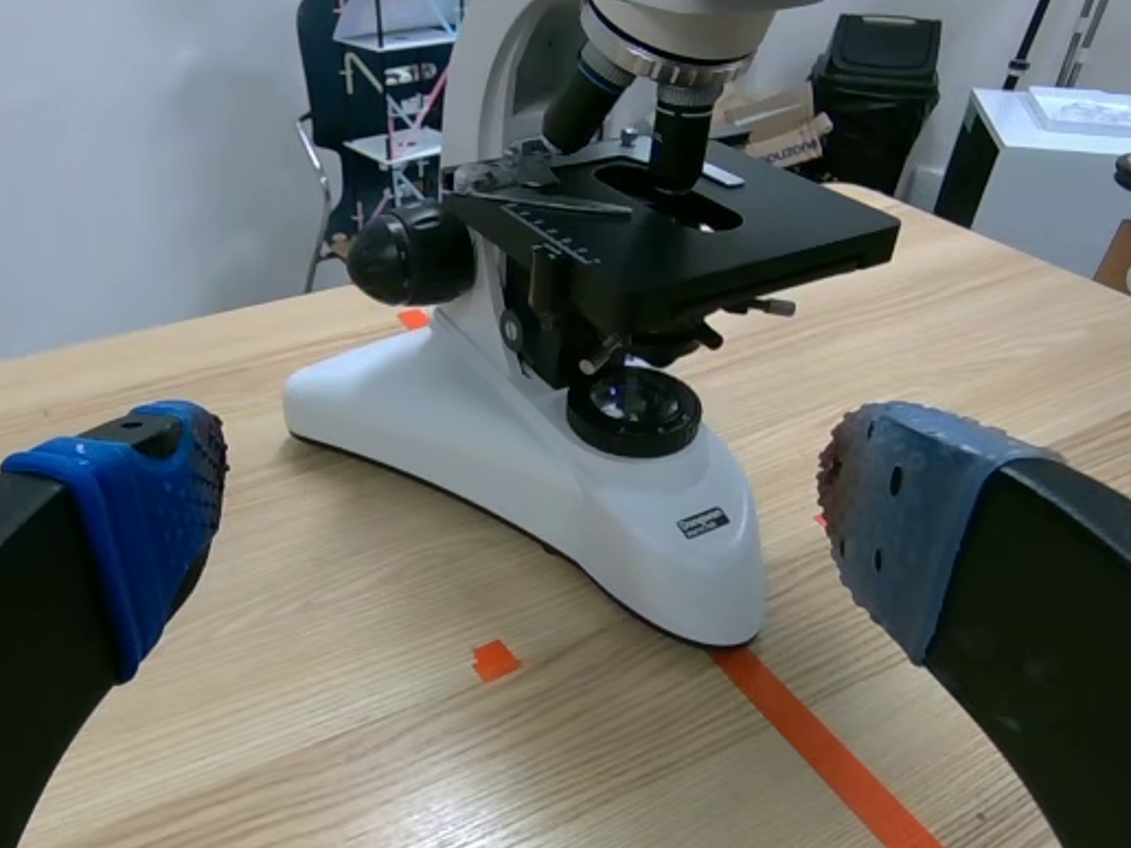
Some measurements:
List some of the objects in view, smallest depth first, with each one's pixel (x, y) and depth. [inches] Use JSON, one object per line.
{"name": "black trash bin", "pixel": [877, 77], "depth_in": 85.1}
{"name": "cardboard box", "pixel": [785, 128], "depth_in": 86.4}

